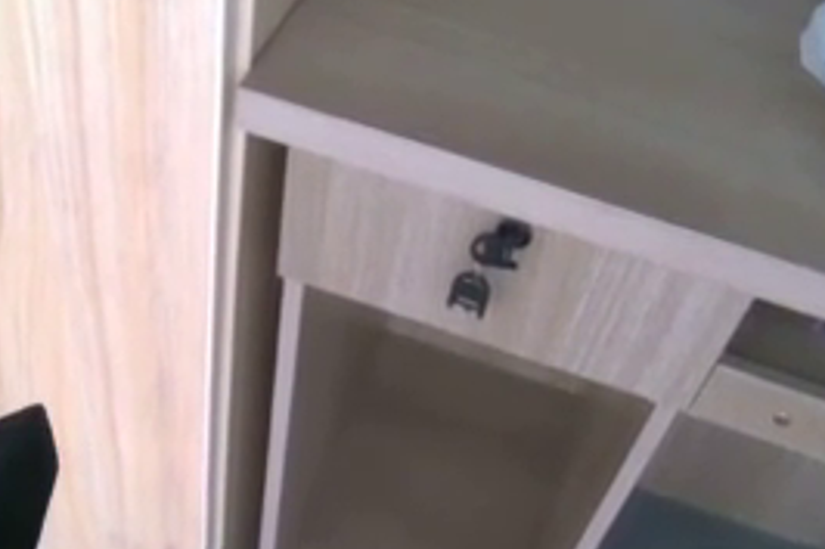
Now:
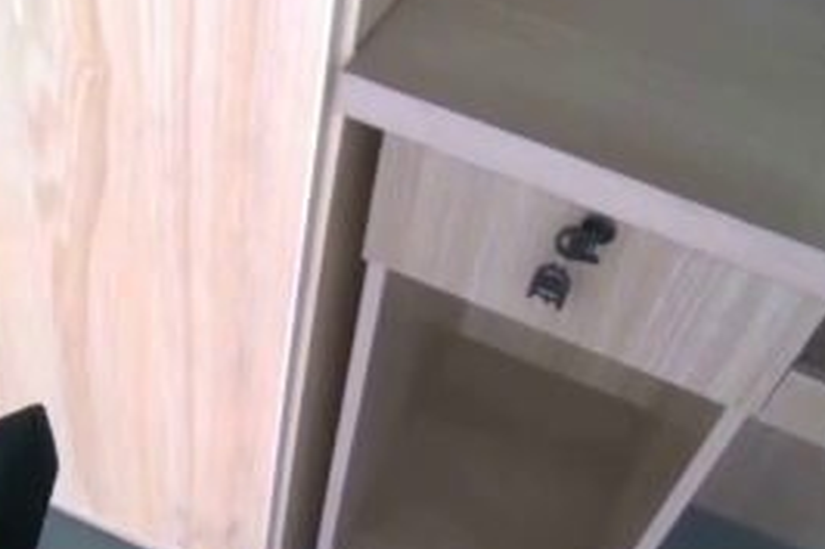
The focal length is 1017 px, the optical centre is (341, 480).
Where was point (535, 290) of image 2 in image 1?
[454, 298]
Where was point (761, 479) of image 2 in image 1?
[693, 462]
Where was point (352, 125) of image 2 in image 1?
[254, 141]
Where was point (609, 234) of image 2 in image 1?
[525, 238]
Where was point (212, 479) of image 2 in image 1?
[144, 504]
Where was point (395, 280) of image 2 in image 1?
[313, 296]
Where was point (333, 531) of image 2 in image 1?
[273, 547]
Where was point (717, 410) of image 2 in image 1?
[648, 407]
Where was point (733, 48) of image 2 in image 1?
[639, 38]
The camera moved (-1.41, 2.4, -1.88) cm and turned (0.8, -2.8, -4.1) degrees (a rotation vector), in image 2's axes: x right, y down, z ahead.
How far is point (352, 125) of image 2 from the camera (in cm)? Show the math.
Match in image 1: (254, 141)
Lens distortion: small
Corrected for the turn = (254, 141) rotated by (-0.8, 2.8, 4.1) degrees = (328, 154)
Disparity in y = 154 − 125 = 29 px
Pixels from centre = 154 − 480 = -326 px
Depth = (focal length × move down − pixels from centre × move ahead) ÷ disparity = (1017 × 2.4 − (-326) × (-1.88)) ÷ 29 = (2440.8 − 612.88) ÷ 29 = 1827.92 ÷ 29 = 63.0 cm
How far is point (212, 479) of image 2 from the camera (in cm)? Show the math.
Match in image 1: (144, 504)
Lens distortion: small
Corrected for the turn = (144, 504) rotated by (-0.8, 2.8, 4.1) degrees = (193, 506)
Disparity in y = 506 − 479 = 27 px
Pixels from centre = 506 − 480 = 26 px
Depth = (focal length × move down − pixels from centre × move ahead) ÷ disparity = (1017 × 2.4 − 26 × (-1.88)) ÷ 27 = (2440.8 − (-48.88)) ÷ 27 = 2489.68 ÷ 27 = 92.2 cm
